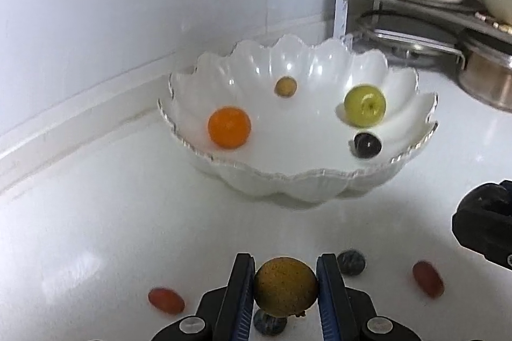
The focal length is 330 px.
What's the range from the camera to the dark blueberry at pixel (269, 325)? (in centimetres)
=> 19.9 centimetres
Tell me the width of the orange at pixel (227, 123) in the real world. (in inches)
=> 1.7 inches
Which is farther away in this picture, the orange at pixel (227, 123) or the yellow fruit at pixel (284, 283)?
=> the orange
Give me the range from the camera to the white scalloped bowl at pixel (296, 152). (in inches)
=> 13.4 inches
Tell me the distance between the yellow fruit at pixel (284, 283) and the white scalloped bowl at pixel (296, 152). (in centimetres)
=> 24.3 centimetres
